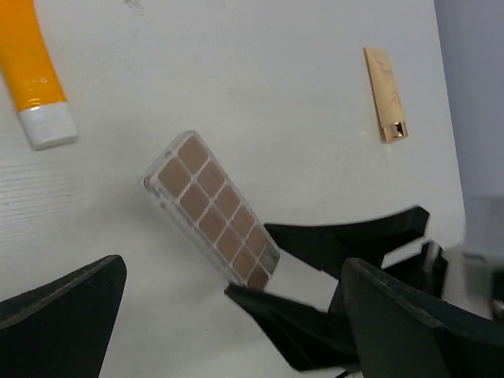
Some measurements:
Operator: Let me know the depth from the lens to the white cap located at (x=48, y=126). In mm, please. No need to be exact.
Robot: ~271 millimetres
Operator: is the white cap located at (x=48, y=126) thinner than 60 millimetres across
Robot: yes
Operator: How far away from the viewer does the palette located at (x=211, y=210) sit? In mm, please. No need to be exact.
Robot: ~211 millimetres
